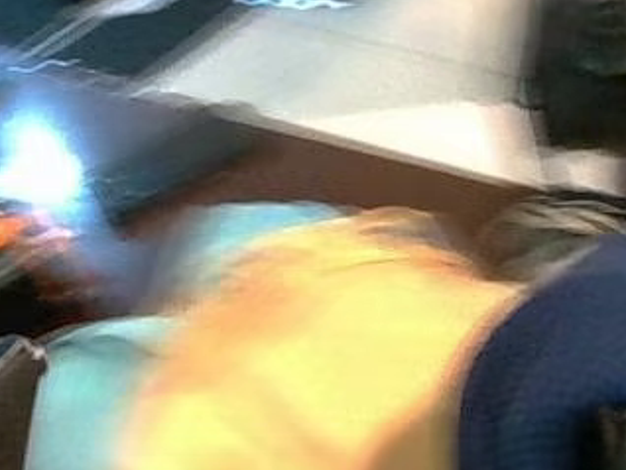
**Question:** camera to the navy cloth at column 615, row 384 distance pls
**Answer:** around 3.5 in

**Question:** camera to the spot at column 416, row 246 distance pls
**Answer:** around 9.5 in

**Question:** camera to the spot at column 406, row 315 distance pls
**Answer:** around 8.5 in

